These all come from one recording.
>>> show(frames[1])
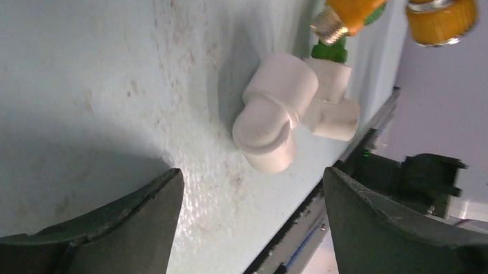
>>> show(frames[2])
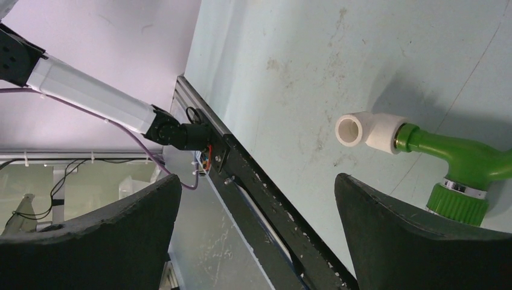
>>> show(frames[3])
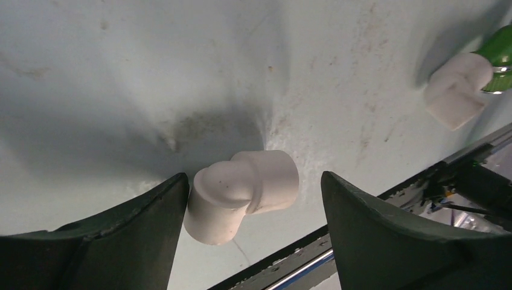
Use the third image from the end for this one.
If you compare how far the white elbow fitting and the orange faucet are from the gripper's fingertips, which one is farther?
the orange faucet
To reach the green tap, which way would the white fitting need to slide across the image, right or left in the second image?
right
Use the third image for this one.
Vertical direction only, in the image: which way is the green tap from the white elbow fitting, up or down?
up
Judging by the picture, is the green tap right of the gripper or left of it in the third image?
right
